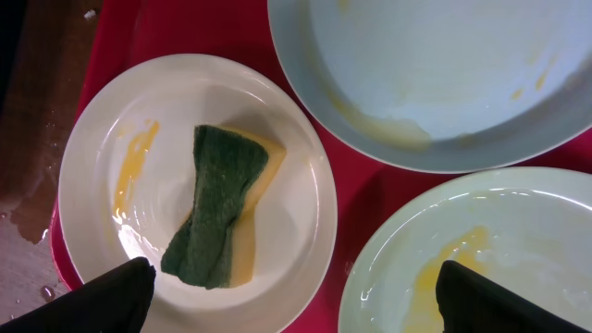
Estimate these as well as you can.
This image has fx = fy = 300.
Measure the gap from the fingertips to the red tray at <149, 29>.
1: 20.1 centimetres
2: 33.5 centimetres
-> 1
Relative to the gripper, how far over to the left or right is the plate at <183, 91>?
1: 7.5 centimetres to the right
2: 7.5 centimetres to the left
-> 2
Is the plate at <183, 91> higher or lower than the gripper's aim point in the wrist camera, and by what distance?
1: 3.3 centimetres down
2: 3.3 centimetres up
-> 2
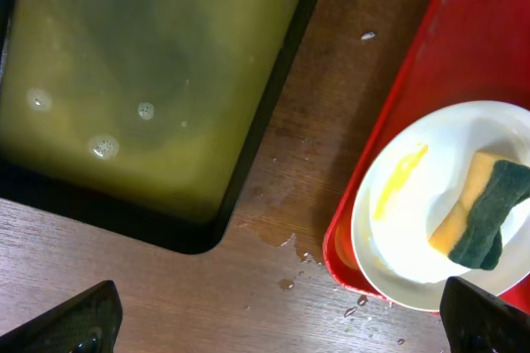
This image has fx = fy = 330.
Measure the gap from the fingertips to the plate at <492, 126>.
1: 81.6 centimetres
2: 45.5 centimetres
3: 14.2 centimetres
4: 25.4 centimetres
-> 4
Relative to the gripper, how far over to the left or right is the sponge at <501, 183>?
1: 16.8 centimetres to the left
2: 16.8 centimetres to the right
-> 2
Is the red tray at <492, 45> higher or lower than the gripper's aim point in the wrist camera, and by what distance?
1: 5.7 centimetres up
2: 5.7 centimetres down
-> 1
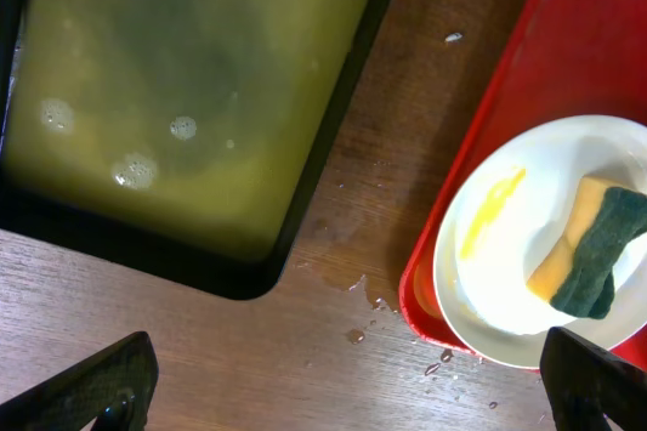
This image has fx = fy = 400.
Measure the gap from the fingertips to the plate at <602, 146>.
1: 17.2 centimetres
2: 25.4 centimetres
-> 2
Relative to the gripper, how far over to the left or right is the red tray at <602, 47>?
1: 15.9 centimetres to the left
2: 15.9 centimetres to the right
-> 2
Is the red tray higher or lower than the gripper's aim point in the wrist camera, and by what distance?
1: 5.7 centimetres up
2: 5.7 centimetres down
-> 1
